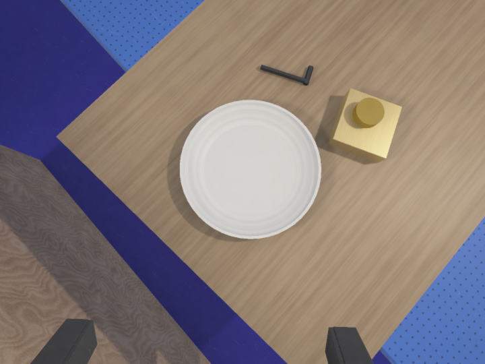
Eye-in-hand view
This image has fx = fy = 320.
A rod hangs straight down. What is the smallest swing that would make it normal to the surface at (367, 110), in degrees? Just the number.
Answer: 0
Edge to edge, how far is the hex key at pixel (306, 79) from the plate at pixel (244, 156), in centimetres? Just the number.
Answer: 5
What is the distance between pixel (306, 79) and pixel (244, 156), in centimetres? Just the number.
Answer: 12
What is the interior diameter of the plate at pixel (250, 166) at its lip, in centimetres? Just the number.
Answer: 15
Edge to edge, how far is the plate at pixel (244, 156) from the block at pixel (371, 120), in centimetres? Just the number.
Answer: 2
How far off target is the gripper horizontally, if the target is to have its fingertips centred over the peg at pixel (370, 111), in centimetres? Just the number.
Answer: 23
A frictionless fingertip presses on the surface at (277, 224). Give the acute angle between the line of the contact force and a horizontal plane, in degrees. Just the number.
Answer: 59
